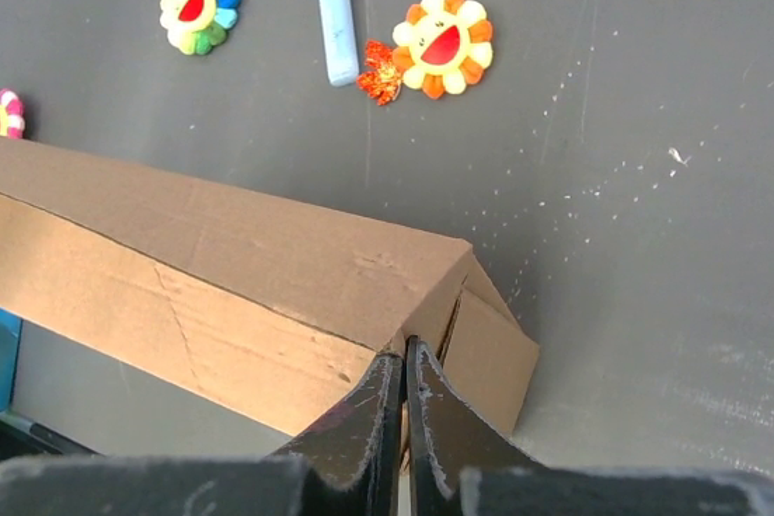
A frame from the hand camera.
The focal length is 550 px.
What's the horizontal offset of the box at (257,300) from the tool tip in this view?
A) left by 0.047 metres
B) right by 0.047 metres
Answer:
A
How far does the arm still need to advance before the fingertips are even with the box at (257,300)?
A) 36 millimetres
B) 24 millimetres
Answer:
B
